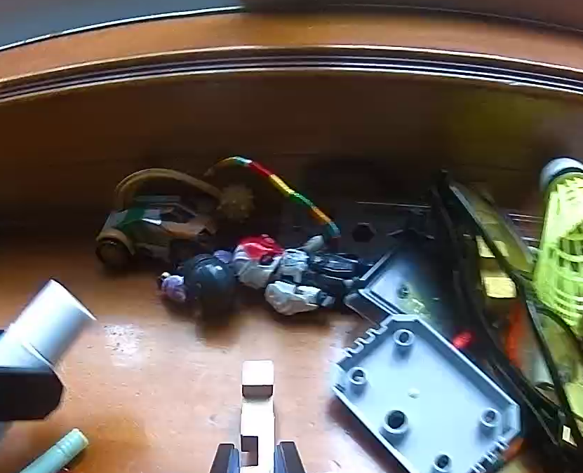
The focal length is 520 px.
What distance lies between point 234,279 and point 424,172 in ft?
0.351

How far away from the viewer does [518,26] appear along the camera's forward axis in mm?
280

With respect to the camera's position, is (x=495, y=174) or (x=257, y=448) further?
(x=495, y=174)

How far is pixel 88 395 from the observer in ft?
0.646

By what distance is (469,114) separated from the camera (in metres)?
0.230

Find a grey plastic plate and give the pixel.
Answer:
(424,400)

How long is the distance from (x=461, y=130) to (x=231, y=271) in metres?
0.125

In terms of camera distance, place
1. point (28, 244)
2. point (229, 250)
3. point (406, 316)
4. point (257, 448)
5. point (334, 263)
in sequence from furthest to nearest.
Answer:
point (28, 244) > point (229, 250) > point (334, 263) > point (406, 316) > point (257, 448)

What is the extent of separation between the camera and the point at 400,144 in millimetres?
246

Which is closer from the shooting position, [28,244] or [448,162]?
[448,162]

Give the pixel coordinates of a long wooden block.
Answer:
[257, 460]

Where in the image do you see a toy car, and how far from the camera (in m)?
[156, 225], 0.247 m

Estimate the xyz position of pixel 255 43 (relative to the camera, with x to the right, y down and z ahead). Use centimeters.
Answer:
(-1.6, -9.6, 24.4)

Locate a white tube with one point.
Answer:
[19, 363]

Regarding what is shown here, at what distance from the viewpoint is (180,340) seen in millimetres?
219

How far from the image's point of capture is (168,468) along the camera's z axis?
169mm

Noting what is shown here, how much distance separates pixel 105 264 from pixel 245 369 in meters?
0.131

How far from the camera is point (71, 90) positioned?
24.5 cm

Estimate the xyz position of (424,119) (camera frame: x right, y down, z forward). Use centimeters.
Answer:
(6.2, -5.6, 23.6)

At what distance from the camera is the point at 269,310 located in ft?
0.755

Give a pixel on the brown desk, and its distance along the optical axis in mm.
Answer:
[153,376], 204 mm

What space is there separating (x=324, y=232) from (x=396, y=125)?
6.2cm
